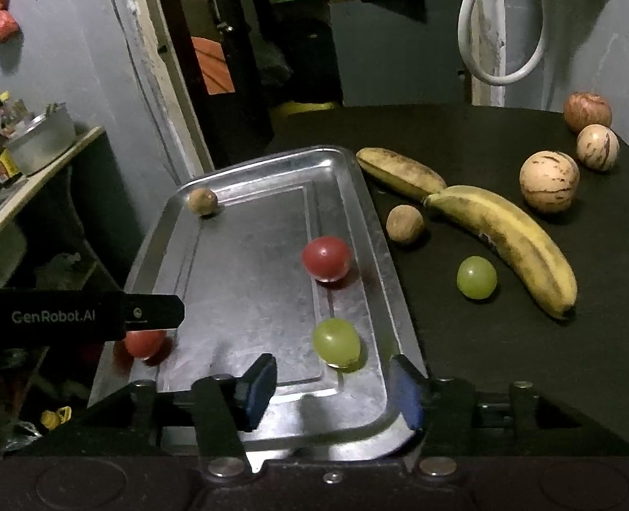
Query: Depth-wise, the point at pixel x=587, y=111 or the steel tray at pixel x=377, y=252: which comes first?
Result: The steel tray is in front.
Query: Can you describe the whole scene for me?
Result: A metal tray with red, green and brown round items sits on a dark tabletop, with two bananas and several other round items to its right. Black gripper fingers reach in from the bottom edge, and a black bar with white lettering juts in from the left. Behind the table are grey walls, a cluttered shelf with a metal pot, and a dim doorway.
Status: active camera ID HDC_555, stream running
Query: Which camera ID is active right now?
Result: HDC_555
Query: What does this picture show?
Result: A gripper faces a metal tray holding a few small round items, with bananas and other fruit-like objects on the dark table beside it.
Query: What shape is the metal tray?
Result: It is a rectangle with rounded corners.
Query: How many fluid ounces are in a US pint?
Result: 16 US fluid ounces
